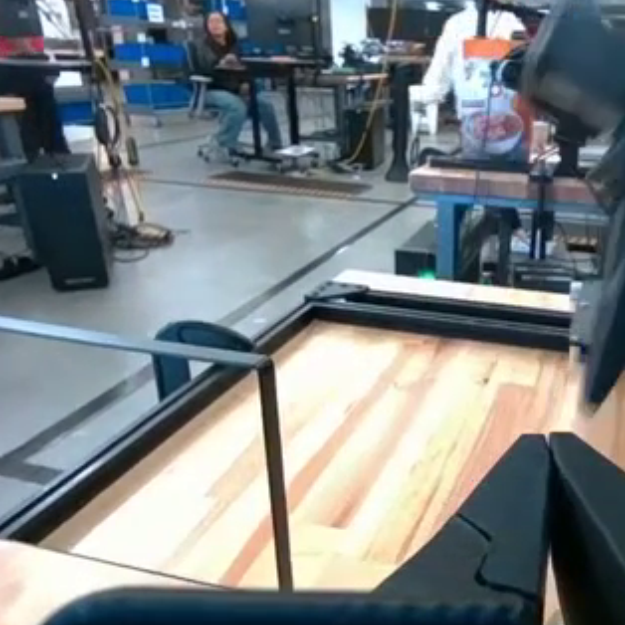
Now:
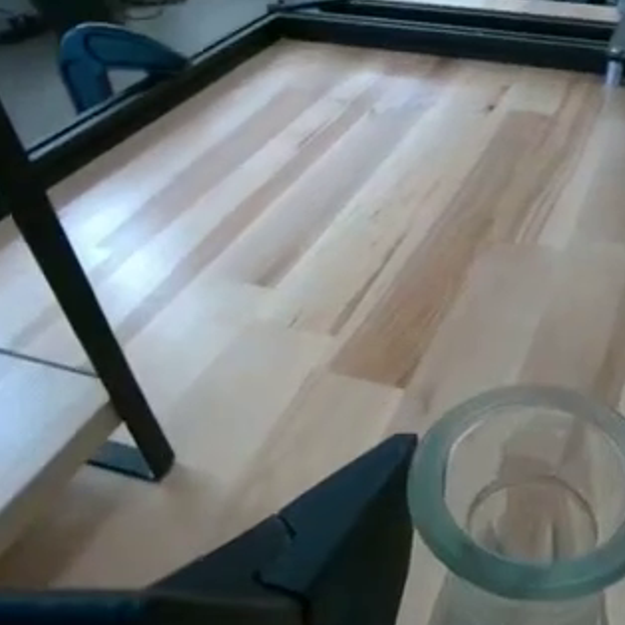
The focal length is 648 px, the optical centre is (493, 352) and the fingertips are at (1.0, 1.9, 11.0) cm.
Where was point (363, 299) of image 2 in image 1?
[415, 536]
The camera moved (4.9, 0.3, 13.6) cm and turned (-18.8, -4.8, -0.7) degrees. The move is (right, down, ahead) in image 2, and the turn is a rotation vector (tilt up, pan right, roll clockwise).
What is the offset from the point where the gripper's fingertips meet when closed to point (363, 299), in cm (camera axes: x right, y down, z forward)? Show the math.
Match in image 1: (415, 536)
Lens distortion: small
With the camera's turn undone = (415, 536) rotated by (18.8, 4.8, 0.7) degrees = (471, 317)
Parallax in x = 471 - 363 = 108 px
Pixels from centre = 471 - 493 = -22 px
Depth = (focal length · move right - pixels from centre · move ahead) / parallax = (648 · 4.9 - (-22) · 13.6) / 108 = (3175.2 - (-299.2)) / 108 = 3474.4 / 108 = 32.2 cm
Right of the camera = (x - centre x) · depth / focal length = (363 - 493) · 32.2 / 648 = -6.5 cm
Down from the camera = (y - centre y) · depth / focal length = (299 - 352) · 32.2 / 648 = -2.6 cm
Offset = (right, down, depth) - fingertips = (-6.5, -2.6, 32.2) - (1.0, 1.9, 11.0) = (-7.5, -4.5, 21.2) cm
Between the fingers? no
